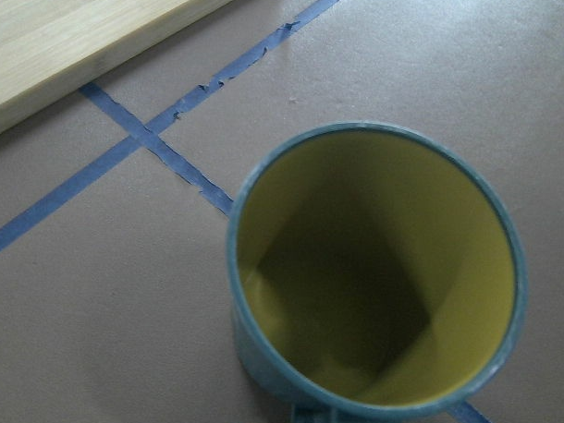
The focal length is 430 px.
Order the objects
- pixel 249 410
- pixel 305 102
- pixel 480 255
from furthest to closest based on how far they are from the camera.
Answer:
pixel 305 102
pixel 249 410
pixel 480 255

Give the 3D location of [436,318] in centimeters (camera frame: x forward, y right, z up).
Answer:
(15.8, 5.7, -4.0)

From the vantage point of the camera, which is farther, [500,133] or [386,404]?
[500,133]

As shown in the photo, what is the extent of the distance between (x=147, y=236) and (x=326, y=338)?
0.321 ft

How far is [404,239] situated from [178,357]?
108mm

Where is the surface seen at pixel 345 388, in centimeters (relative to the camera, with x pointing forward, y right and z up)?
(18.4, 2.7, -7.6)

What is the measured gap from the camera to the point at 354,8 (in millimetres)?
306

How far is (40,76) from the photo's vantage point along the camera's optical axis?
22.5cm

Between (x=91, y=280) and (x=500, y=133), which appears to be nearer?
(x=91, y=280)

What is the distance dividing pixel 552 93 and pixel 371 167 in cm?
22.0

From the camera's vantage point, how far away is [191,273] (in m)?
0.203

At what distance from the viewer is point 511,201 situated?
0.247m

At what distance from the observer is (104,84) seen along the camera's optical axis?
24.7 centimetres

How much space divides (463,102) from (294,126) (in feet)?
0.377

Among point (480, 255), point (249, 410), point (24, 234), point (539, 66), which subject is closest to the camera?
point (480, 255)

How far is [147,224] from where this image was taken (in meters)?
0.212

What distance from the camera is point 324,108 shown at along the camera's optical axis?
0.855 ft

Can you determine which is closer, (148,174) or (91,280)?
(91,280)

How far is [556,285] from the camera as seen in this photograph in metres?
0.226

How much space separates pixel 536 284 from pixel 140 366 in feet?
0.659

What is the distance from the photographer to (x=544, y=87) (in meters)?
0.294

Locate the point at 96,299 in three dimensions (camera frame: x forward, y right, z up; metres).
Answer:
(0.192, -0.083, -0.040)

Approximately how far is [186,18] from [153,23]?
0.083ft
